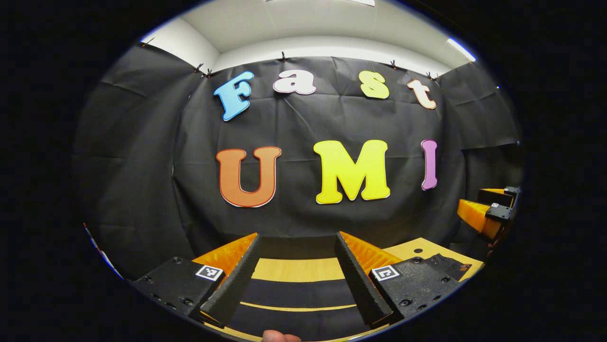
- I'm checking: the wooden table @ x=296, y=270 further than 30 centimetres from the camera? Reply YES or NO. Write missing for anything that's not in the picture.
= YES.
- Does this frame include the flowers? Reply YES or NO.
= NO.
